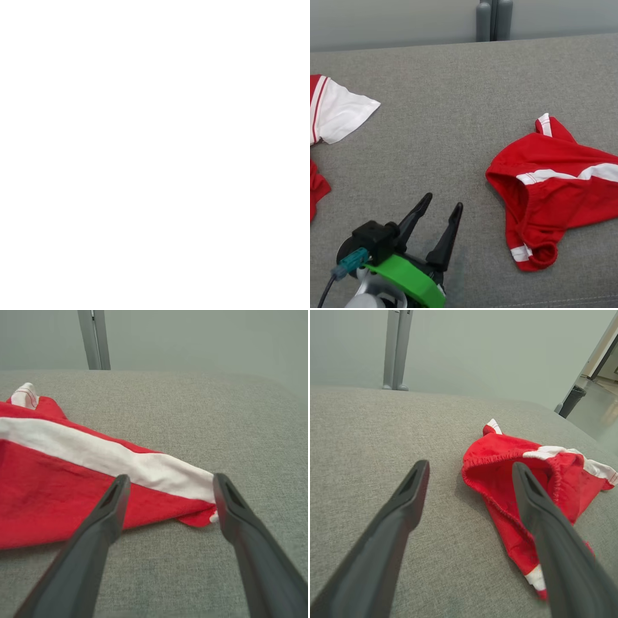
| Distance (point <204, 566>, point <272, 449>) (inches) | 6 |
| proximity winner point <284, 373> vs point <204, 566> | point <204, 566> |
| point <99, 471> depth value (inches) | 6 |
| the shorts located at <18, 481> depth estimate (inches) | 6 |
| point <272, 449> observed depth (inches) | 9 |
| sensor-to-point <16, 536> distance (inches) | 5 |
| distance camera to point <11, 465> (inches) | 6 |
